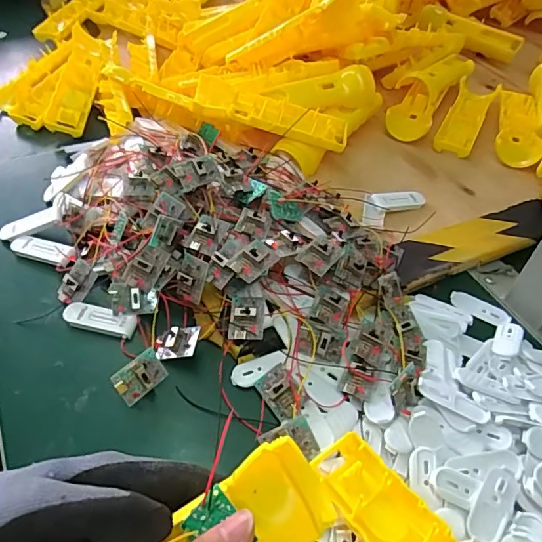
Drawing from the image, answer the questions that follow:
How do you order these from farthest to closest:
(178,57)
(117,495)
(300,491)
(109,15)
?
(109,15), (178,57), (300,491), (117,495)

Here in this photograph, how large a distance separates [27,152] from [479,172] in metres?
0.500

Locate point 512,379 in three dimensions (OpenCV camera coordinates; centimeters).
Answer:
(17.3, 7.8, 35.3)

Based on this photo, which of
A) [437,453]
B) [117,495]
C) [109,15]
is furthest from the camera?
[109,15]

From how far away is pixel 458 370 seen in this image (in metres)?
0.356

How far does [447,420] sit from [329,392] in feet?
0.265

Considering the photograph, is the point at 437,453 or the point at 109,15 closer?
the point at 437,453

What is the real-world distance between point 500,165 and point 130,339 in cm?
42.9

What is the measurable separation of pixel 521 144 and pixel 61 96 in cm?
53.0

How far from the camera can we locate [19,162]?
0.536 m

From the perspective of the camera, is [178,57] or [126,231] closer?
[126,231]

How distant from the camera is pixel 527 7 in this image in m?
0.777

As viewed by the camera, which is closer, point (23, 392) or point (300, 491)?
point (300, 491)

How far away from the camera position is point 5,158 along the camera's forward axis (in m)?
0.545

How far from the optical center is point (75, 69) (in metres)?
0.586

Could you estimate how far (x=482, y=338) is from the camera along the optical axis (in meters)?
0.393

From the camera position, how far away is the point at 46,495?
0.220 m

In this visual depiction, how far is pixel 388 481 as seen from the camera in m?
0.295

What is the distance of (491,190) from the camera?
50.7cm

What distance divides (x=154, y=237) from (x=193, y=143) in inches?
4.93

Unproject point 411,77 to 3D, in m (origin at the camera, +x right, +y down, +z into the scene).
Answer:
(0.168, -0.232, 0.590)

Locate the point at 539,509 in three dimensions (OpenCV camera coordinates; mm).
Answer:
(157, 140, 288)

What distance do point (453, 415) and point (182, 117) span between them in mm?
404
